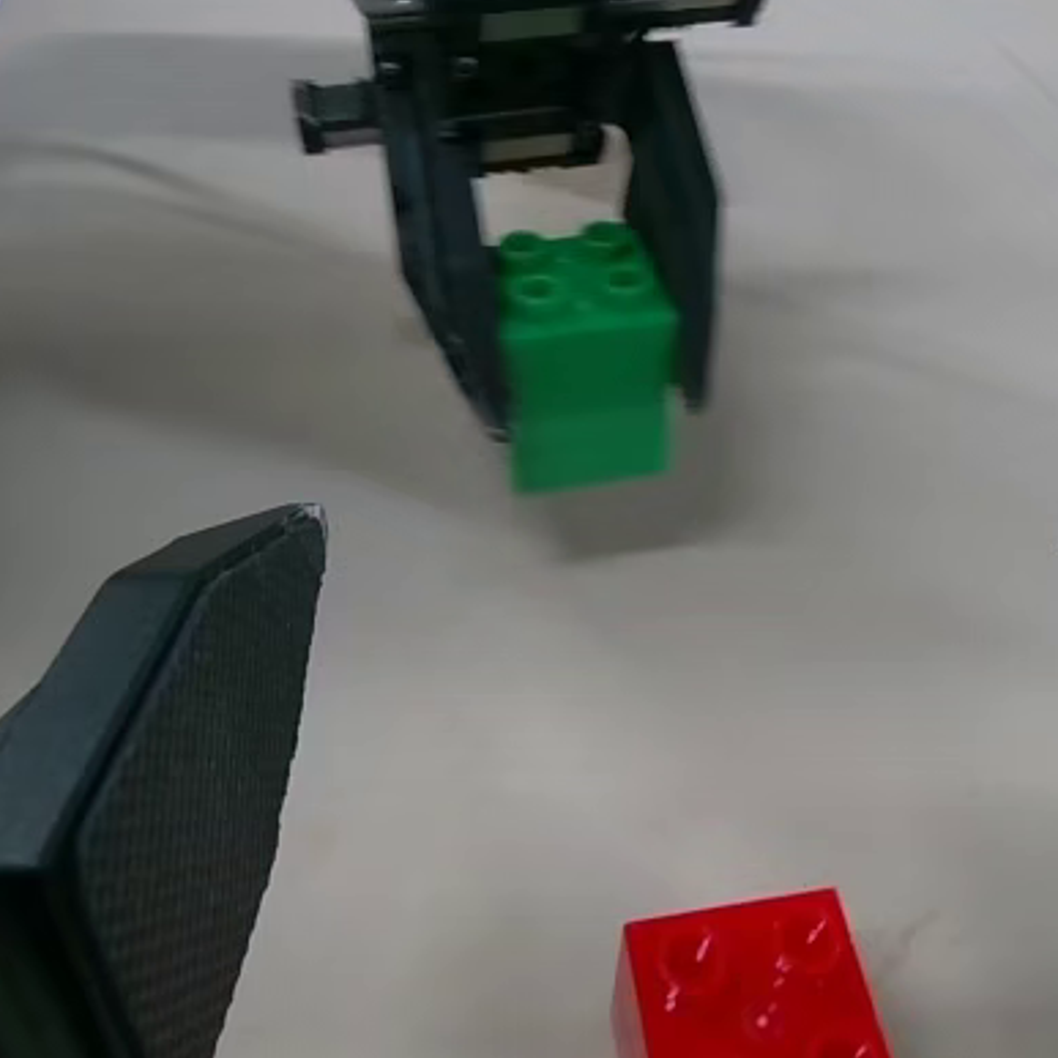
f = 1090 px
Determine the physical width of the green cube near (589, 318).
About 3.1 cm.
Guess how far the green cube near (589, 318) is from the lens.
About 19.4 cm.
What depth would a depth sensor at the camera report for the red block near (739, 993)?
About 13.1 cm.
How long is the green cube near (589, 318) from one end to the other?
About 4.9 cm.
